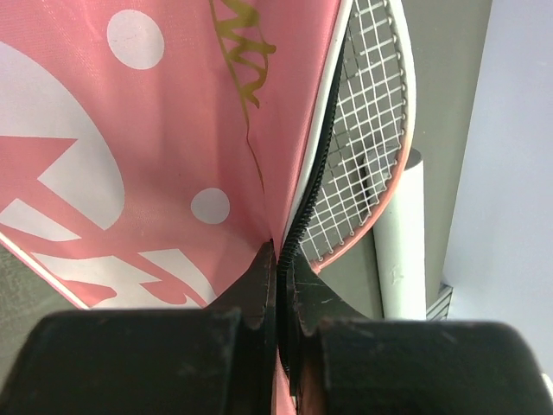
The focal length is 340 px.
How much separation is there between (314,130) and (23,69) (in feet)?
0.53

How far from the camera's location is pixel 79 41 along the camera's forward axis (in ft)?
0.57

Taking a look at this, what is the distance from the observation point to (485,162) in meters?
0.65

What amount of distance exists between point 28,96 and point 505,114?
0.70 meters

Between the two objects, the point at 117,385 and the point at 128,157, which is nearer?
the point at 117,385

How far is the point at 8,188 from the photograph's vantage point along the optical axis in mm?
182

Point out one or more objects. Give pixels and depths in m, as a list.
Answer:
- long pink racket-shaped fabric bag (130, 156): 0.196 m
- long white tube (402, 259): 0.447 m

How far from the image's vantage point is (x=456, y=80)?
52.5 centimetres

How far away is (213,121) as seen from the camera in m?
0.19

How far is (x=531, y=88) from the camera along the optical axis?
1.870 feet

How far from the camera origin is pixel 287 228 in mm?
115

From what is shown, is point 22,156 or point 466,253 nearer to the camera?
point 22,156

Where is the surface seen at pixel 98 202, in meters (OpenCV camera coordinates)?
(-0.110, -0.003, 0.202)

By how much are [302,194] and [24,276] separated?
0.641 ft

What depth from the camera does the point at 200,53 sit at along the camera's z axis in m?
0.18

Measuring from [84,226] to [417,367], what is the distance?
0.22m

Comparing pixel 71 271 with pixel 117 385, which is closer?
pixel 117 385

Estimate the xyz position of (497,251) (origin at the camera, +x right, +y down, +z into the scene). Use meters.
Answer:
(0.444, 0.089, 0.686)
